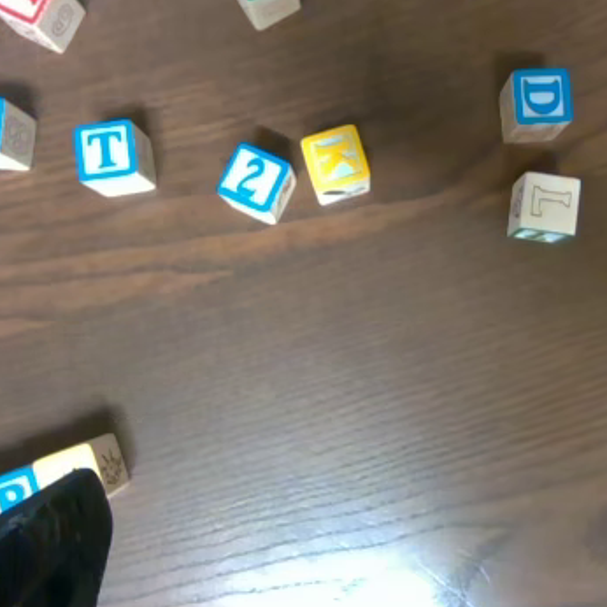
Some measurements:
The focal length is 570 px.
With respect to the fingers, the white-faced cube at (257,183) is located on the left.
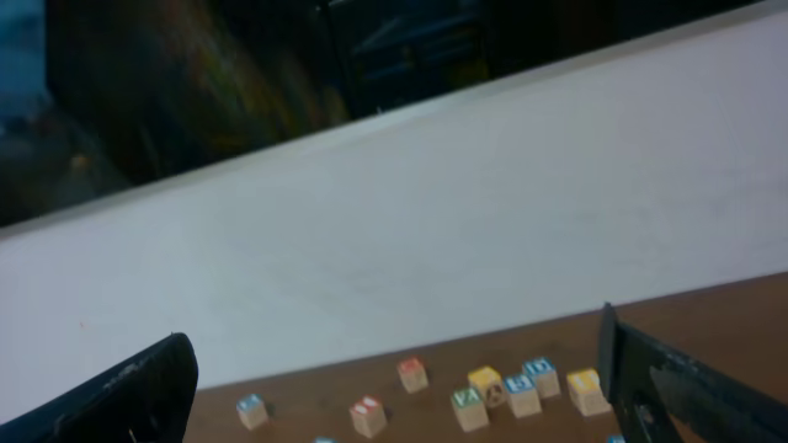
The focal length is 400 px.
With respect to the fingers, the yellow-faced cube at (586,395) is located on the right.
